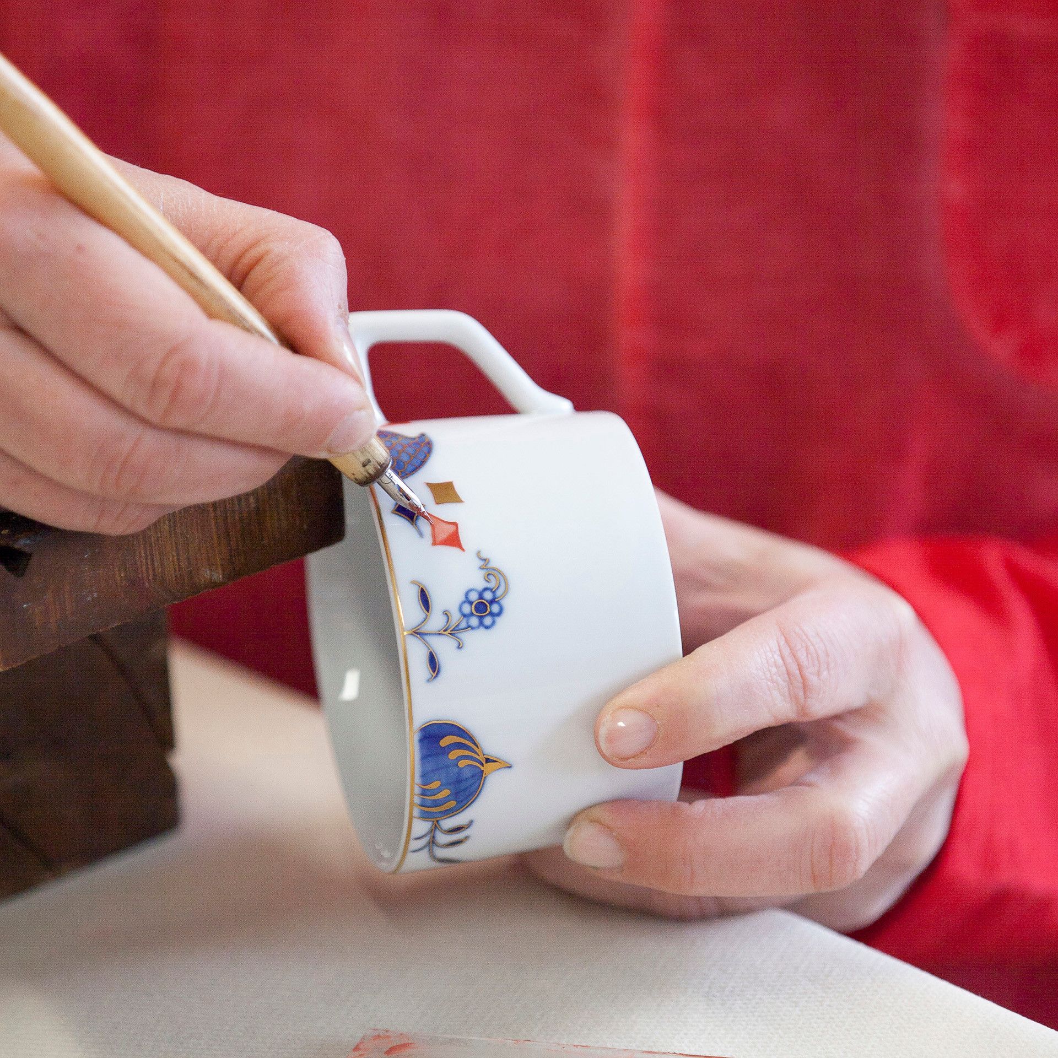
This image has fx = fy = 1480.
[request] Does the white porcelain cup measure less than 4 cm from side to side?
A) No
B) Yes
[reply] A
